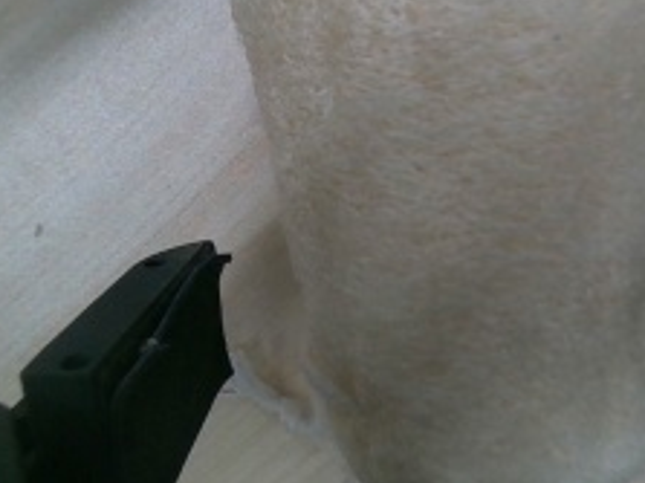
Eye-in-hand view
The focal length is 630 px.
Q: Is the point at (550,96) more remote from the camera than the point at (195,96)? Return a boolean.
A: False
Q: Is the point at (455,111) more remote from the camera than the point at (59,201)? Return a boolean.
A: False
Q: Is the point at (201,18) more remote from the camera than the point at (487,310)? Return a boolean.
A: True
